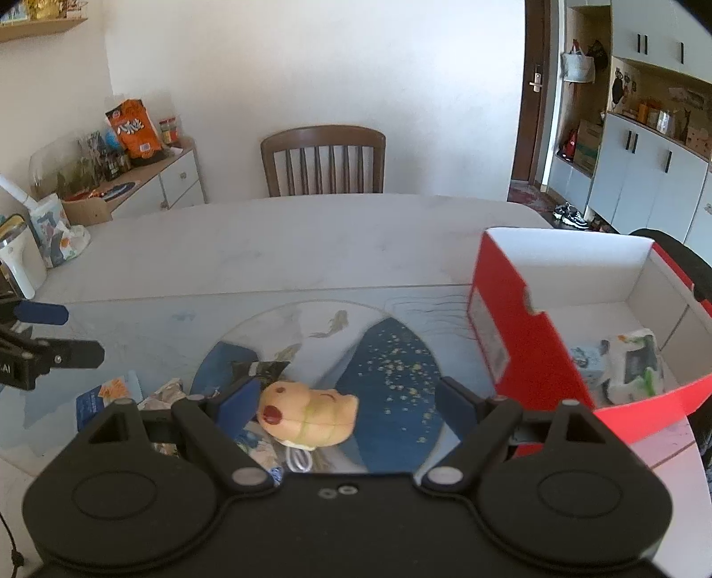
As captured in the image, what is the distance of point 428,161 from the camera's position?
3.908ft

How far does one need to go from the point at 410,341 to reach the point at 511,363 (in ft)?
0.375

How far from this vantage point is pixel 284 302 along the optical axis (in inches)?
15.54

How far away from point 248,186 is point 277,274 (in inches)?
38.25

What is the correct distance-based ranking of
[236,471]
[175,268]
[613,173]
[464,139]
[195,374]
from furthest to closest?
[613,173], [464,139], [175,268], [195,374], [236,471]

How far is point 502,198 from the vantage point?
50.64 inches

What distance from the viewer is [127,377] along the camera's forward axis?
306 millimetres

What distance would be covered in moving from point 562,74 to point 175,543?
3311 millimetres

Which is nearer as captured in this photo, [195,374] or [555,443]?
[555,443]

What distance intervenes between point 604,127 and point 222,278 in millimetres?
2674

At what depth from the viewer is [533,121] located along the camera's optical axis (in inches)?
94.27

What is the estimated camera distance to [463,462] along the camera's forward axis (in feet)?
0.200

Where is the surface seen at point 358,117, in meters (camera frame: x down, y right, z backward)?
(-0.690, 0.030, -1.079)

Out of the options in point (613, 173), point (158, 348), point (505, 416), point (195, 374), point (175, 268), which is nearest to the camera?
point (505, 416)

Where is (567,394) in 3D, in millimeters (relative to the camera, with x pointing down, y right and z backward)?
(57, 138, -172)

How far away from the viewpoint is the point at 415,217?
1.817 ft

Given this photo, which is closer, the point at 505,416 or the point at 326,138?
the point at 505,416

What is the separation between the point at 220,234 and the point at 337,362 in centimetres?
34.8

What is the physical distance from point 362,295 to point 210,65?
113.2 cm

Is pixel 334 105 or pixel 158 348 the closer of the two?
pixel 158 348

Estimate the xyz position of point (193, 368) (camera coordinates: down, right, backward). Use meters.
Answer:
(0.068, -0.165, -0.319)

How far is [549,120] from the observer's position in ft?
7.391

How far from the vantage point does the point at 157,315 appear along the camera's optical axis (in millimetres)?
384
